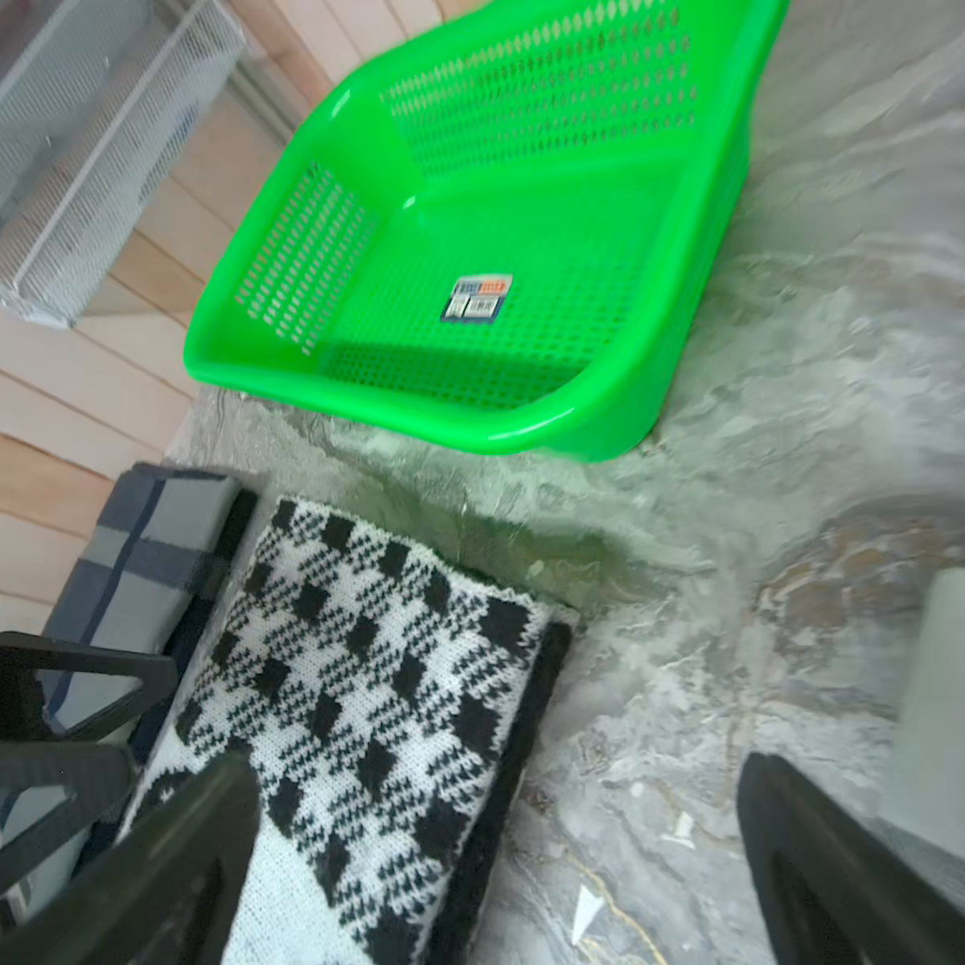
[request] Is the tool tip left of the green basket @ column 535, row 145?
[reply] Yes
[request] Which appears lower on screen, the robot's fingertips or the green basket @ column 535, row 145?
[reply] The robot's fingertips
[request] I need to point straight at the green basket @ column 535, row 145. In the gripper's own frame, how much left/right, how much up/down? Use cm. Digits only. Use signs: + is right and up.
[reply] 1.7, 11.3
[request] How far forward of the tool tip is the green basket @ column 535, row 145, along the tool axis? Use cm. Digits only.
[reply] 37.7
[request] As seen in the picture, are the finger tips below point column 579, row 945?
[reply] No
